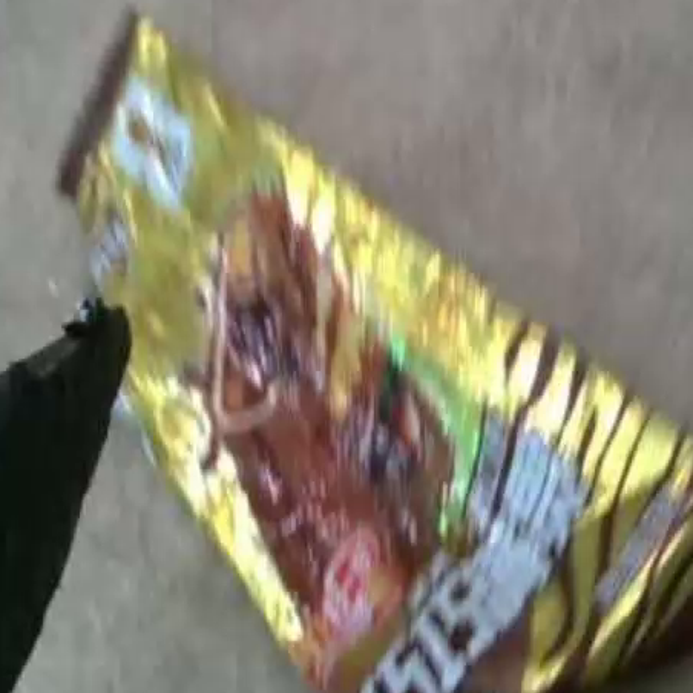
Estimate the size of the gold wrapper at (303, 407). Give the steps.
Physical span ≈ 16.9 cm
Edges: (92, 247), (643, 664)
Span in pixels = √((643 - 92)² + (664 - 247)²) = 691 px
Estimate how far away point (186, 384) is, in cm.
19.2
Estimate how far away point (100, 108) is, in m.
0.233
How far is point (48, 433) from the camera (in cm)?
10.0
